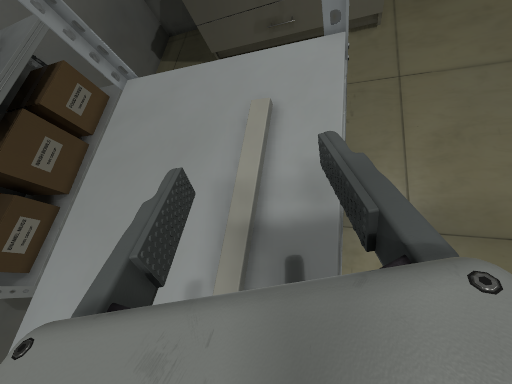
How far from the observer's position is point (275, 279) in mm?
208

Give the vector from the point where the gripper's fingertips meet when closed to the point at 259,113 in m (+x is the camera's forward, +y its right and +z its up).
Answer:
(0.122, 0.007, 0.076)

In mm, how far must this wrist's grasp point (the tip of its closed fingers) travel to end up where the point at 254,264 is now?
117

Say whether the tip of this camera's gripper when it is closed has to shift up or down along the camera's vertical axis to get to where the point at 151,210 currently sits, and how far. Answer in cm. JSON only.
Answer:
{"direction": "down", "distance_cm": 2.7}

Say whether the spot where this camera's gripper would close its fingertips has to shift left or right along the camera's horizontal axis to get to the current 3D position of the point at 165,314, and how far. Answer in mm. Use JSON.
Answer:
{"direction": "left", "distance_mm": 17}

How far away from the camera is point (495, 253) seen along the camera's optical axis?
77.8 cm

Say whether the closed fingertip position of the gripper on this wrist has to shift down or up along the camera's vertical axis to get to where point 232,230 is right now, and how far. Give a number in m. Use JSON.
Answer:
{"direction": "down", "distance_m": 0.057}

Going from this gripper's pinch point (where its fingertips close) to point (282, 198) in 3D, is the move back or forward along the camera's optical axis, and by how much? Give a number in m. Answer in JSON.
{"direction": "forward", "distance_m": 0.089}

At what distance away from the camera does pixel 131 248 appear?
8.8cm

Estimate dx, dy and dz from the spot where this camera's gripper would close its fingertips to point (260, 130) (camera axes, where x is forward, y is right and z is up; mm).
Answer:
(113, 8, 53)

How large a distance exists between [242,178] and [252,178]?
12 mm

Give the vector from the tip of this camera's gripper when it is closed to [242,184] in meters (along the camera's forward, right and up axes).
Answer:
(0.095, -0.012, -0.010)

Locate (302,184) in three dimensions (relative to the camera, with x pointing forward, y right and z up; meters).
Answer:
(0.232, 0.048, 0.008)

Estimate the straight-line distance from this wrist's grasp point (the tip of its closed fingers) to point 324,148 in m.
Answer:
0.048

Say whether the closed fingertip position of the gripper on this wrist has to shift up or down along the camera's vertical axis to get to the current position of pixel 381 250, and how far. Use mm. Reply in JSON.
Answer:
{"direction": "down", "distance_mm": 39}

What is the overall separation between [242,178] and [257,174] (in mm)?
17

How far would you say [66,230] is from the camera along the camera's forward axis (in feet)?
1.096

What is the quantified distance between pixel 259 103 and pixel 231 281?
20.4 centimetres

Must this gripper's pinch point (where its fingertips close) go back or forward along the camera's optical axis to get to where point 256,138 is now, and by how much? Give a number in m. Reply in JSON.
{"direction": "forward", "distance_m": 0.111}

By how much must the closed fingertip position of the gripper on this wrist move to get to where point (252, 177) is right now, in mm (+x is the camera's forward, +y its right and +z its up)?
(94, -1, -3)
